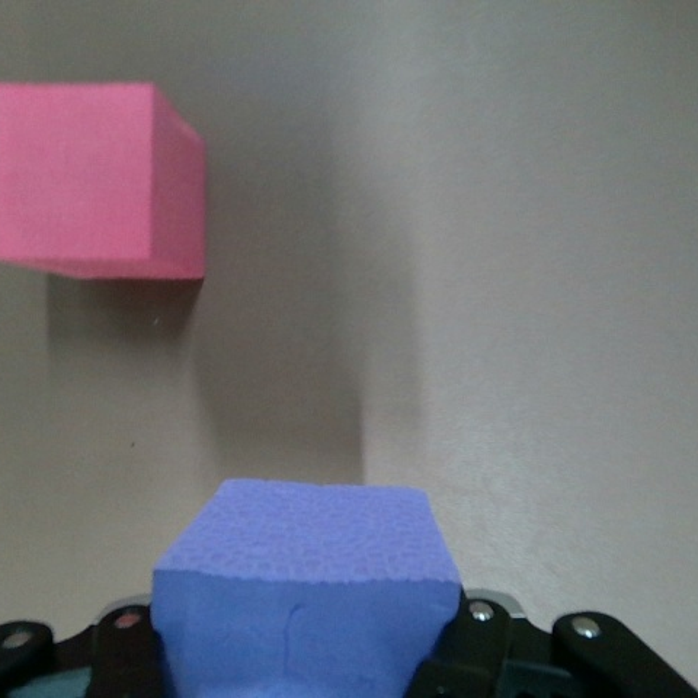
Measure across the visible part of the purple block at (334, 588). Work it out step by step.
True size ≈ 5.9 cm
Edges: (153, 588), (460, 588)
Size in pixels = 460 - 153 = 307 px
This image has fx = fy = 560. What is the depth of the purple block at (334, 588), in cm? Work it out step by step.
Distance = focal length * true size / size in pixels = 560 * 5.9 / 307 = 10.8 cm
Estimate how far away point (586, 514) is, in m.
0.243
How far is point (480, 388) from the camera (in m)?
0.243
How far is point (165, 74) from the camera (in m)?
0.244
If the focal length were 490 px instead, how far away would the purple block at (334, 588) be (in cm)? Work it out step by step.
Distance = focal length * true size / size in pixels = 490 * 5.9 / 307 = 9.4 cm
